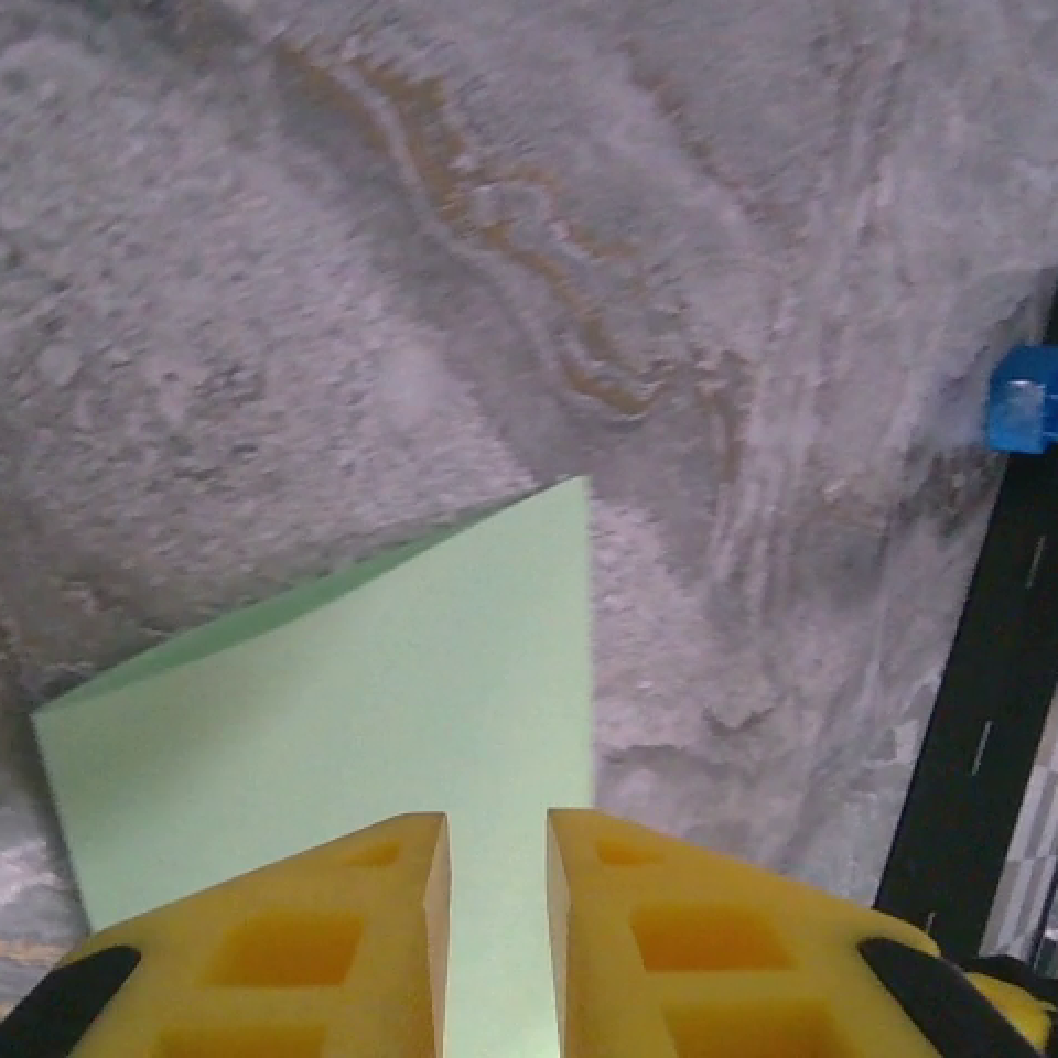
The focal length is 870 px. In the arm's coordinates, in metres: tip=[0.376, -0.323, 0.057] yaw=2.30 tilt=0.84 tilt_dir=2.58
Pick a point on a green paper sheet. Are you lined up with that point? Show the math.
Green paper sheet: at (417, 682)
Going straight down, the gripper lands at: (287, 739)
Gap right in the image ≈ 0.024 m
Gap up in the image ≈ 0.001 m
Image right, in the arm's axes = (cos(yaw), sin(yaw)) = (cos(2.30), sin(2.30)) = (-0.666, 0.746)
Image up, in the arm's axes = (-sin(yaw), cos(yaw)) = (-0.746, -0.666)
Move = gap right × image right + gap up × image up = 0.024 × (-0.666, 0.746) + 0.001 × (-0.746, -0.666) = (-0.017, 0.017) m
Goal = tip + move = (0.376, -0.323) + (-0.017, 0.017) = (0.359, -0.306) m
Distance to move = √((-0.017)² + 0.017²) = 0.024 m
Lined up (within 0.02 m)? 0.024 ≥ 0.02, so no
